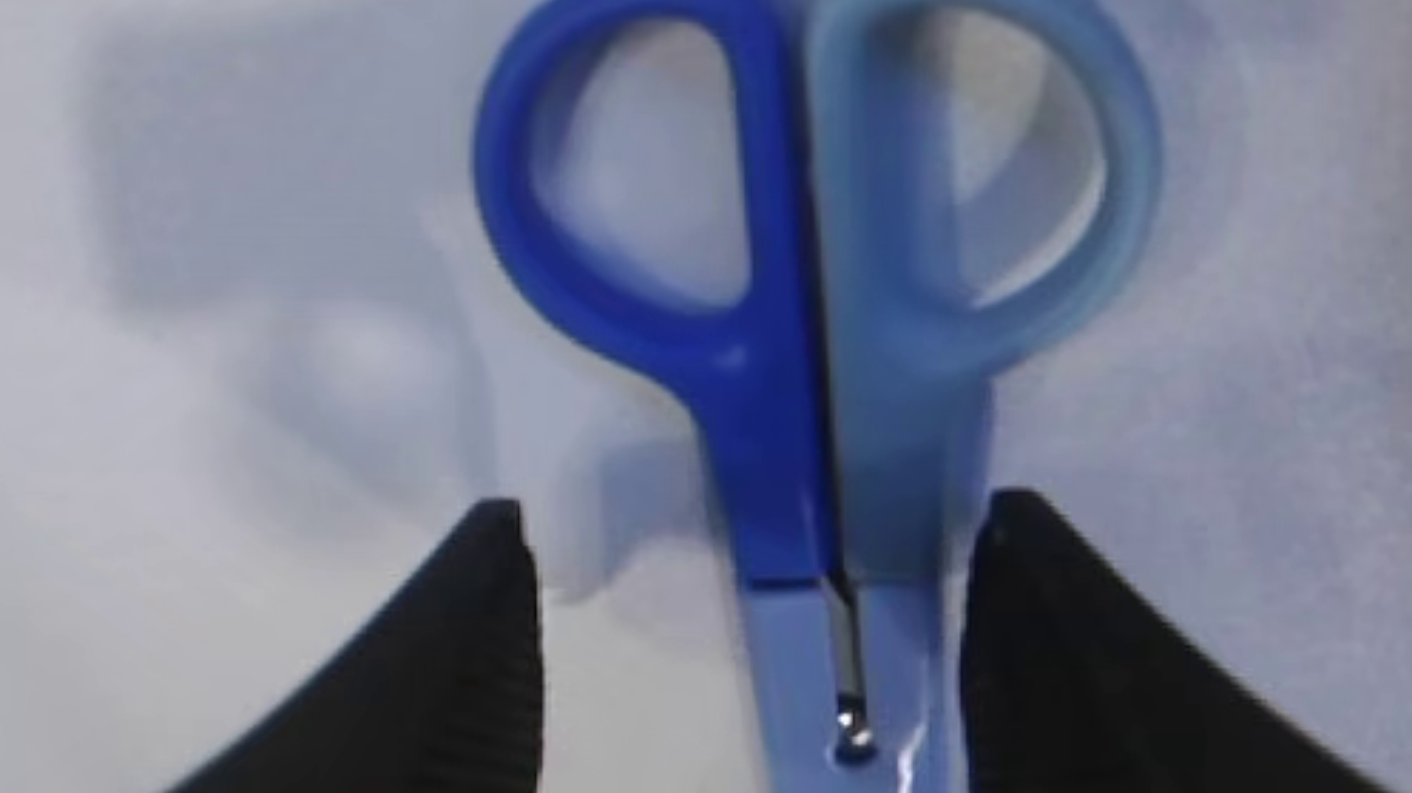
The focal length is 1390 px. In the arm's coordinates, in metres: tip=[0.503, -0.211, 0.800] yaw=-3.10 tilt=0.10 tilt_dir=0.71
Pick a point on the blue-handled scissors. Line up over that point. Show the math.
Blue-handled scissors: at (813, 285)
Spot straight below the gripper: (745, 533)
Error right in the image ≈ 0.005 m
Error up in the image ≈ 0.023 m
Image right, in the arm's axes = (cos(yaw), sin(yaw)) = (cos(-3.10), sin(-3.10)) = (-0.999, -0.042)
Image up, in the arm's axes = (-sin(yaw), cos(yaw)) = (0.042, -0.999)
Move = error right × image right + error up × image up = 0.005 × (-0.999, -0.042) + 0.023 × (0.042, -0.999) = (-0.004, -0.023) m
New position = tip + move = (0.503, -0.211) + (-0.004, -0.023) = (0.499, -0.234) m
Distance to move = √((-0.004)² + (-0.023)²) = 0.023 m
Lined up to begin with (within 0.02 m)? 0.023 ≥ 0.02, so no
